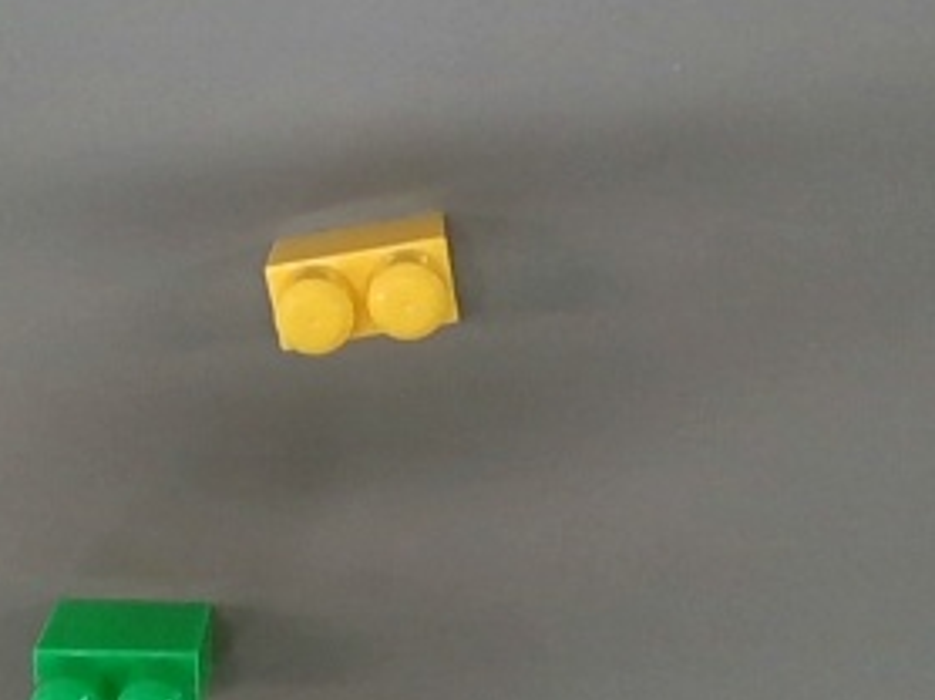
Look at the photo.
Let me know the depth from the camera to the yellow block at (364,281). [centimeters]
44.0
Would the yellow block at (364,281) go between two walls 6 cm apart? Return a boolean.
true
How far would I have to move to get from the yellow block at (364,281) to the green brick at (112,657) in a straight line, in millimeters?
176
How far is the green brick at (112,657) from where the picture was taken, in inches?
19.2
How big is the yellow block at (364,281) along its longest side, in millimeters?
59
